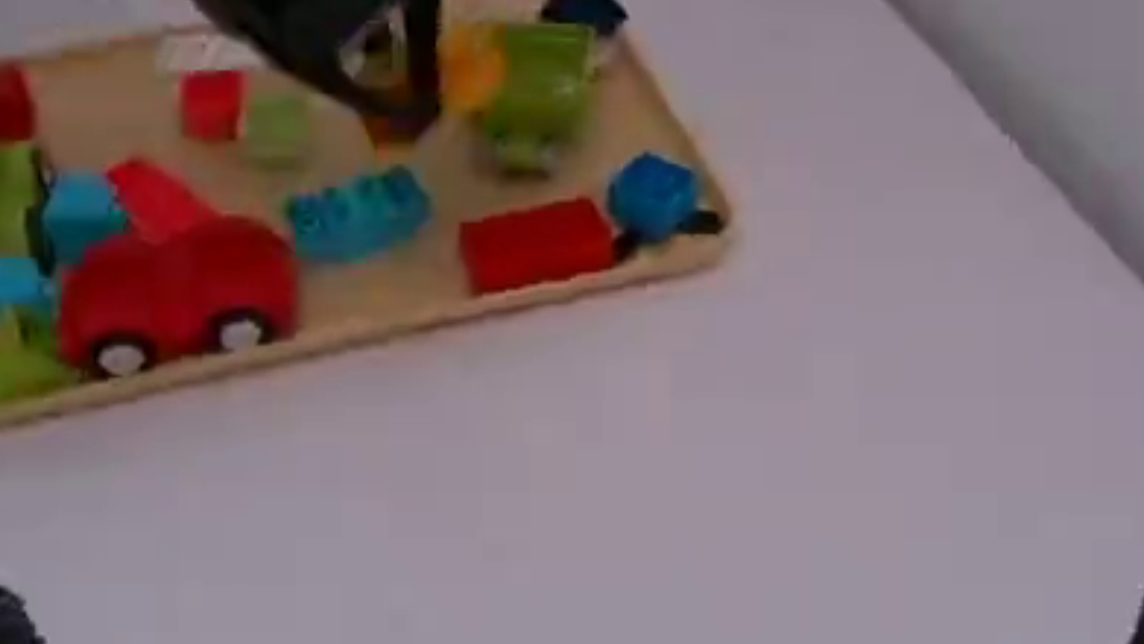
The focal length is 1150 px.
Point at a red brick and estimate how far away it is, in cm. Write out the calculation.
Pixel: (533, 247)
Edge pixels: (466, 261), (612, 229)
Apparent span = √((612 − 466)² + (261 − 229)²) = 149 px
True span ≈ 6.6 cm
Depth = focal length × true span / apparent span = 1150 × 6.6 / 149 = 50.9 cm
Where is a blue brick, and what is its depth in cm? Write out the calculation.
Pixel: (650, 197)
Edge pixels: (631, 230), (675, 164)
Apparent span = √((675 − 631)² + (230 − 164)²) = 79 px
True span ≈ 3.7 cm
Depth = focal length × true span / apparent span = 1150 × 3.7 / 79 = 53.9 cm
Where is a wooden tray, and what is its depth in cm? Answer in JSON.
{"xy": [299, 341], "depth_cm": 47.6}
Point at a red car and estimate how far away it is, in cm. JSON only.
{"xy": [177, 297], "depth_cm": 46.7}
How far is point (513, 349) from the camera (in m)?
0.49
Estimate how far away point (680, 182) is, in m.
0.53
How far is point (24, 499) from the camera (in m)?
0.43
